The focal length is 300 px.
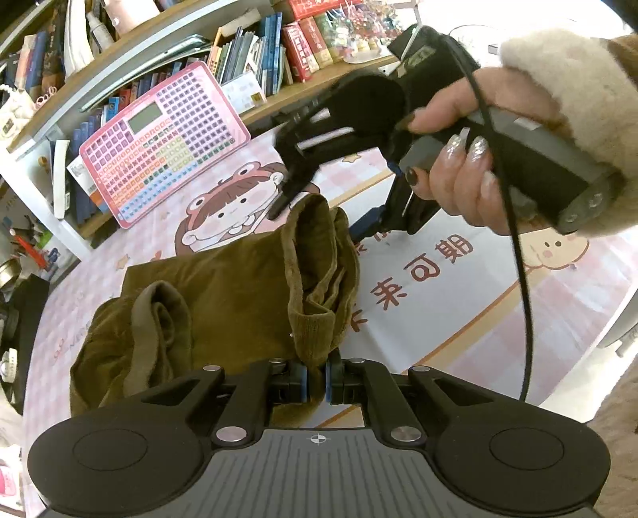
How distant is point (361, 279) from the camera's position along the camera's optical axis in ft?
0.814

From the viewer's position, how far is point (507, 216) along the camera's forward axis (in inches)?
4.41

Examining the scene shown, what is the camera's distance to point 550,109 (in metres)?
0.089

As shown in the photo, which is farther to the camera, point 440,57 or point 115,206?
point 115,206

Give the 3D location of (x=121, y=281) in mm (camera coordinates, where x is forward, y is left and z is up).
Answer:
(390, 309, -10)

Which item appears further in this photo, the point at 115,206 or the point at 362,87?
the point at 115,206

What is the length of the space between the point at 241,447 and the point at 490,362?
17.6 cm

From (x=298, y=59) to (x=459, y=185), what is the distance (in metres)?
0.585

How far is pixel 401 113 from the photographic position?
0.547 feet

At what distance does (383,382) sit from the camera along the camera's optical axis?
0.085 metres

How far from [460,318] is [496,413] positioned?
149 millimetres

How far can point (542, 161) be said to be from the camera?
91 millimetres

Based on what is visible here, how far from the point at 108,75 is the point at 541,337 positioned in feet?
2.632

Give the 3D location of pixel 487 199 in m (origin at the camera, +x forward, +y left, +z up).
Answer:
(0.121, -0.078, 0.035)

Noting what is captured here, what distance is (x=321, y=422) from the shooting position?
0.610 feet

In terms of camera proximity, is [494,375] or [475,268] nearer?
[494,375]

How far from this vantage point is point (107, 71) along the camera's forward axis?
39.4cm

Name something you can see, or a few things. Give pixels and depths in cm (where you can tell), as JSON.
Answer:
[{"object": "pink keyboard-like toy board", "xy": [159, 139], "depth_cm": 46.6}, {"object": "olive-brown garment", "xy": [223, 295]}, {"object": "pink cartoon table mat", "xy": [458, 302], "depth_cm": 20.6}, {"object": "bookshelf", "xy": [255, 52], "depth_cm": 48.6}, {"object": "black cable", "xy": [522, 279]}]
